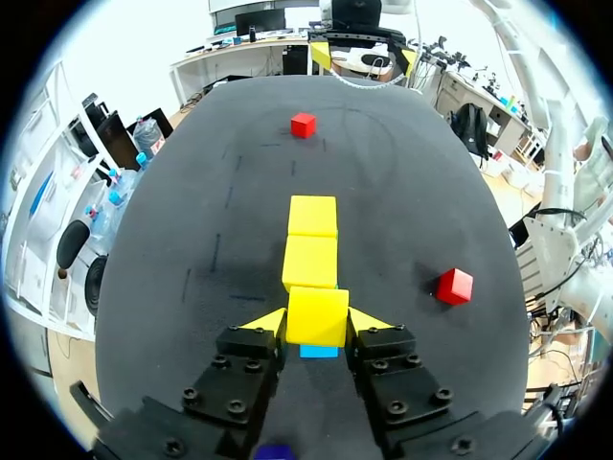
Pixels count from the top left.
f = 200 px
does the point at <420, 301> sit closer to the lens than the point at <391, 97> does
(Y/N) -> Y
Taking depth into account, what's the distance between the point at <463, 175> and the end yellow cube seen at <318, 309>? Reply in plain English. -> Measured in 3D, the distance from the point at <463, 175> to the end yellow cube seen at <318, 309> is 37.3 cm.
